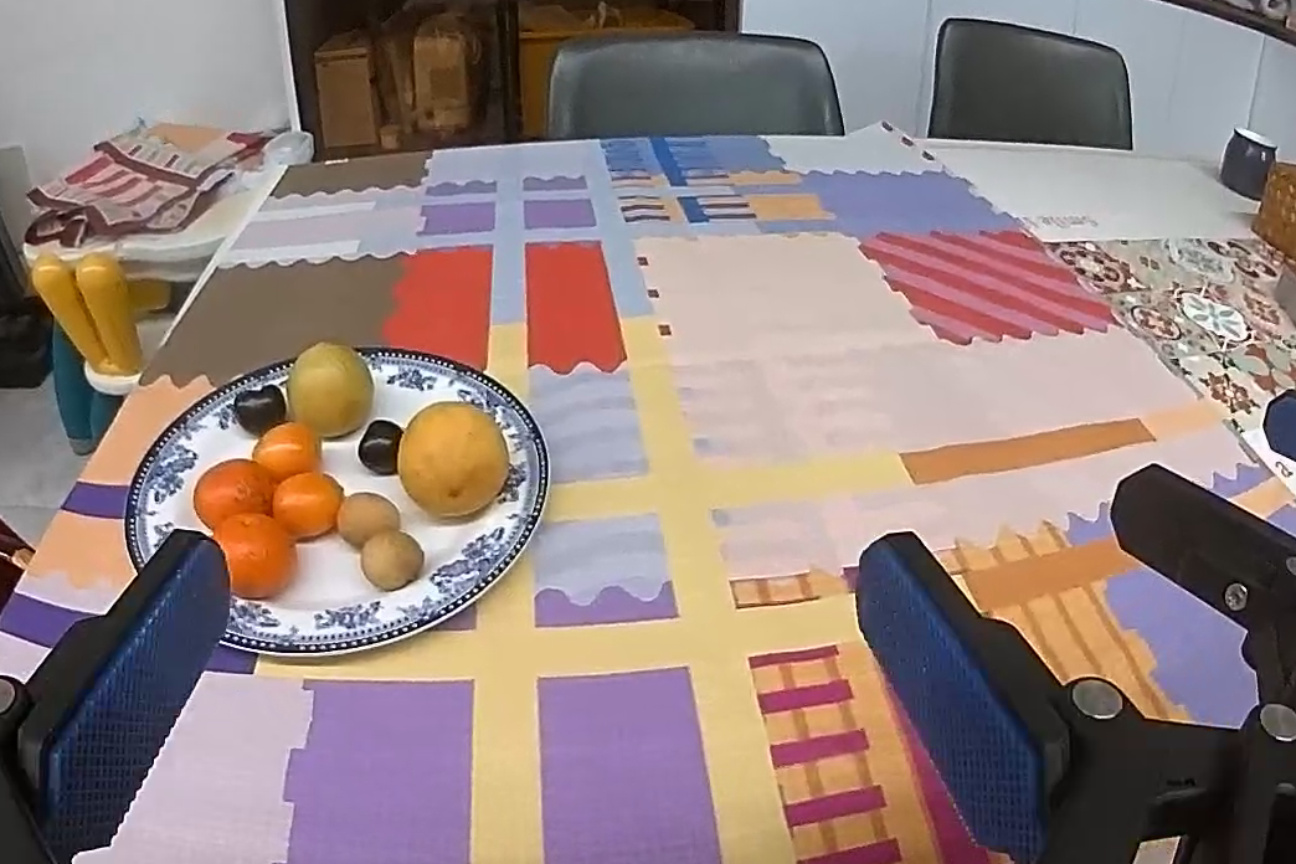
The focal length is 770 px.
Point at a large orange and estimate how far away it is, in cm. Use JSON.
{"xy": [453, 457], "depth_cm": 34.1}
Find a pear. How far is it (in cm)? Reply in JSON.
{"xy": [329, 390], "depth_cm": 39.8}
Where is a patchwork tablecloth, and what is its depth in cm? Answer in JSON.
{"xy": [675, 780], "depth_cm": 24.3}
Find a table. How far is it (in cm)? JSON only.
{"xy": [800, 373], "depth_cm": 45.8}
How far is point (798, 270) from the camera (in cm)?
57.3
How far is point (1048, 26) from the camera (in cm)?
126.0
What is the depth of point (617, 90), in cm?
88.0
